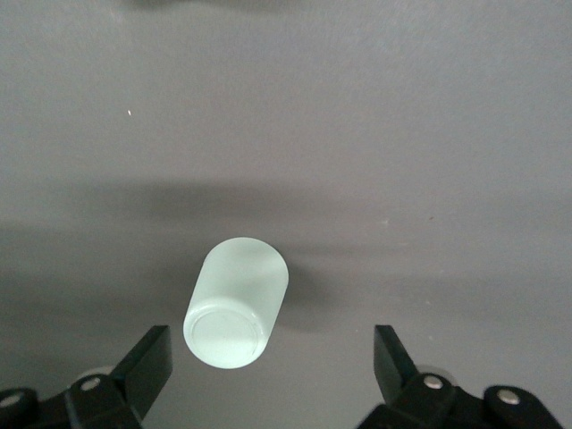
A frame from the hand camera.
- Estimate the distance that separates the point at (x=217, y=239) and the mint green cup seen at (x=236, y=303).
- 9.6 centimetres.
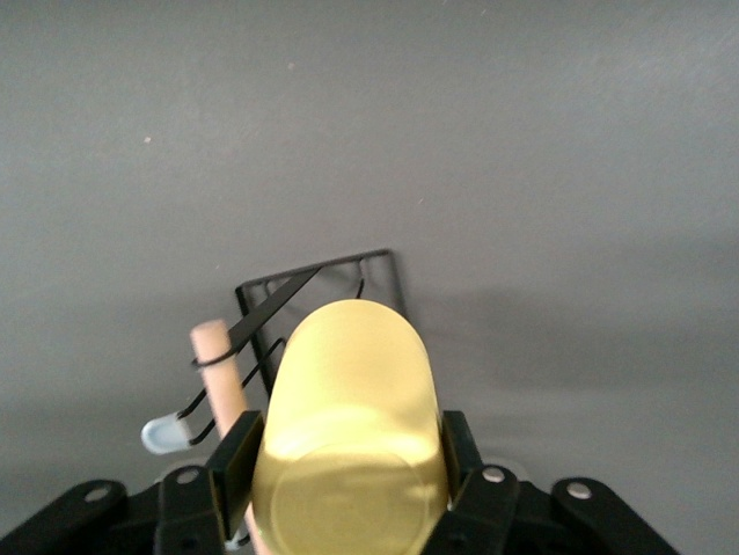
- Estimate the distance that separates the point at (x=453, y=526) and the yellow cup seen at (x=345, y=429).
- 3.9 centimetres.
